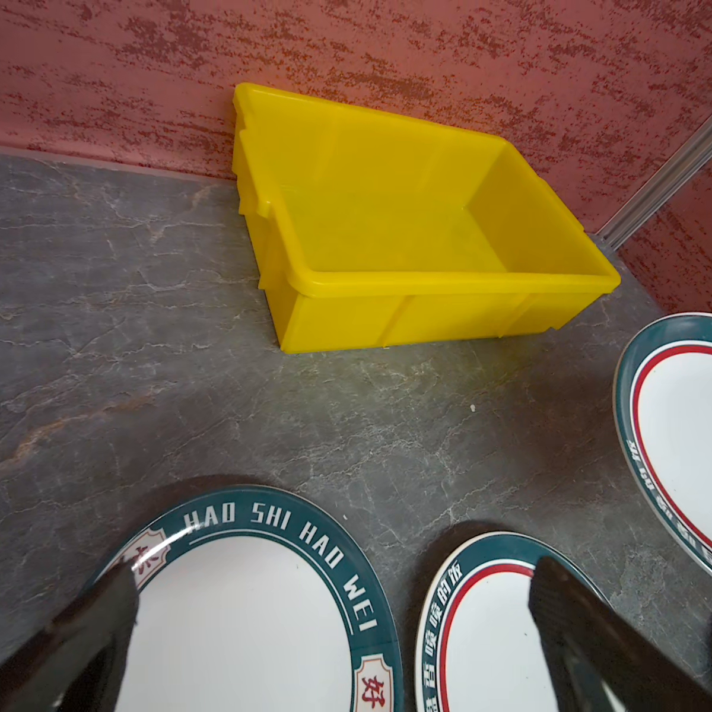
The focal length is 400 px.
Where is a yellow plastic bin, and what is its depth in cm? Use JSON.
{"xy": [416, 234], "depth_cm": 50.1}
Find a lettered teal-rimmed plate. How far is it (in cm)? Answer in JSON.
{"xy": [249, 616], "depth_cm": 23.3}
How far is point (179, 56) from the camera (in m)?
0.373
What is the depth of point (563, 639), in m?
0.083
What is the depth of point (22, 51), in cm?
34.4
